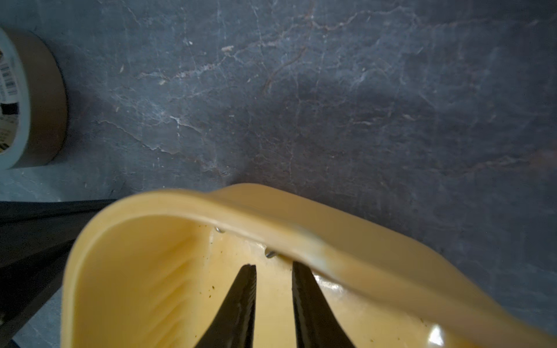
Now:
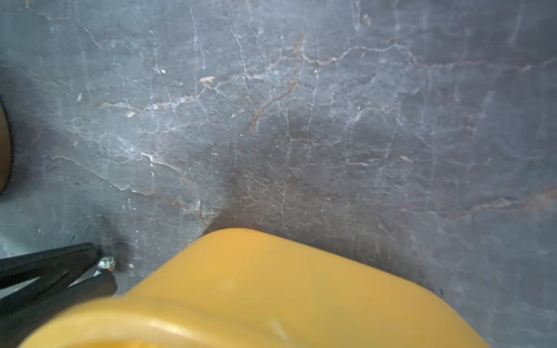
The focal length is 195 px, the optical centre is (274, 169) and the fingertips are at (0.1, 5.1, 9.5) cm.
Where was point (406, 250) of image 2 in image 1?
[407, 207]
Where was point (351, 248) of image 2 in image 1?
[353, 204]
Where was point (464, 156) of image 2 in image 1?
[467, 113]
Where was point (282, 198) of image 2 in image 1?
[290, 156]
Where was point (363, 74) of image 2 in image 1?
[368, 37]
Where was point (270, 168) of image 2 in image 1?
[280, 128]
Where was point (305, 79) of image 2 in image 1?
[314, 44]
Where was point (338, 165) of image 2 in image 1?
[343, 124]
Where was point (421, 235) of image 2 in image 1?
[422, 192]
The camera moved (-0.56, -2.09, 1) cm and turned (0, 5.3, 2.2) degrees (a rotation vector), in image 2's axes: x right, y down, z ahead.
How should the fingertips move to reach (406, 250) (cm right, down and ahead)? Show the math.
Same point in image 1: (407, 207)
Lens distortion: small
With the camera's turn undone = (407, 207) rotated by (0, -5.3, -2.2) degrees = (383, 200)
Disparity in y = 200 - 250 = -50 px
Pixels from centre = 200 - 169 = 31 px
Depth = (focal length · move down - pixels from centre · move ahead) / disparity = (195 · (-2.09) - 31 · 1) / (-50) = (-407.55 - 31) / (-50) = -438.55 / (-50) = 8.8 cm
Right of the camera ≈ 6.0 cm
Down from the camera ≈ 3.4 cm
From the fingertips = (right, down, depth) - fingertips = (6.0, 3.4, 8.8) - (0.1, 5.1, 9.5) = (5.9, -1.7, -0.7) cm
Would the fingertips close on that exact spot? no
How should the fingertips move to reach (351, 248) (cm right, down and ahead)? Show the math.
Same point in image 1: (353, 204)
Lens distortion: small
With the camera's turn undone = (353, 204) rotated by (0, -5.3, -2.2) degrees = (334, 200)
Disparity in y = 200 - 248 = -48 px
Pixels from centre = 200 - 169 = 31 px
Depth = (focal length · move down - pixels from centre · move ahead) / disparity = (195 · (-2.09) - 31 · 1) / (-48) = (-407.55 - 31) / (-48) = -438.55 / (-48) = 9.1 cm
Right of the camera ≈ 3.6 cm
Down from the camera ≈ 3.5 cm
From the fingertips = (right, down, depth) - fingertips = (3.6, 3.5, 9.1) - (0.1, 5.1, 9.5) = (3.5, -1.6, -0.4) cm
Would the fingertips close on that exact spot? maybe
